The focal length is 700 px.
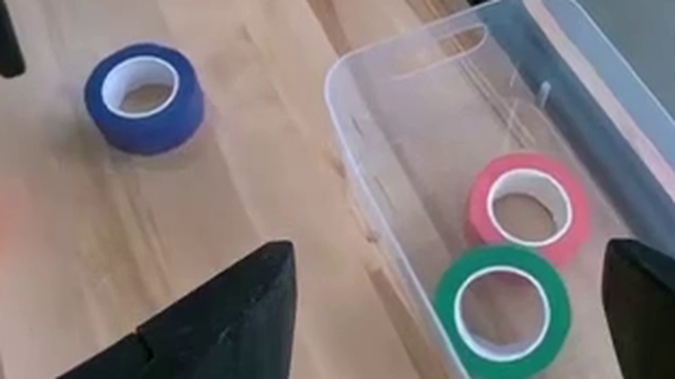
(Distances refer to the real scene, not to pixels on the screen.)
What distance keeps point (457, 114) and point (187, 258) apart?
0.565ft

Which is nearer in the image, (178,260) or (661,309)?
(661,309)

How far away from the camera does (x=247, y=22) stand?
446 mm

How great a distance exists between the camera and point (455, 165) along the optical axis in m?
0.390

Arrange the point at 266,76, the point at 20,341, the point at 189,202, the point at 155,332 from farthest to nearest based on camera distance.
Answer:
the point at 266,76 > the point at 189,202 > the point at 20,341 > the point at 155,332

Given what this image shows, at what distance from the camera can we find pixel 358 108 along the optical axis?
0.412 m

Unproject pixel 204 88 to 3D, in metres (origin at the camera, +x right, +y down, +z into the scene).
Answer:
(-0.079, -0.061, 0.423)

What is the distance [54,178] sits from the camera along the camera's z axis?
0.398 meters

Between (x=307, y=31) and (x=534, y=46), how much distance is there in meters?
0.146

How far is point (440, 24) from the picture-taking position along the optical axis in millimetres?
336

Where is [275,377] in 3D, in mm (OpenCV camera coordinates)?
(-8, 25, 95)

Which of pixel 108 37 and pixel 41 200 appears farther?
pixel 108 37

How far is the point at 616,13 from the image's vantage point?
1.522 m

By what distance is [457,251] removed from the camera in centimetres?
36.6

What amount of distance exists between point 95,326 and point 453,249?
18.5 centimetres

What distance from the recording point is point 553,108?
1.284 feet

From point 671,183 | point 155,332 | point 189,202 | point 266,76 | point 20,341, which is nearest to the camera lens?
point 155,332

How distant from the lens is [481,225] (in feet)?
1.115

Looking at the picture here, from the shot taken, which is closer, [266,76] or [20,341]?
[20,341]

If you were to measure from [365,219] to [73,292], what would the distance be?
15.4 cm

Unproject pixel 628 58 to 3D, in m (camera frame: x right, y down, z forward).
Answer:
(0.644, -0.288, 1.464)

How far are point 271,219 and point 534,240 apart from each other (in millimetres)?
140

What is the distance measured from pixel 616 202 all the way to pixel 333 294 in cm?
15.9
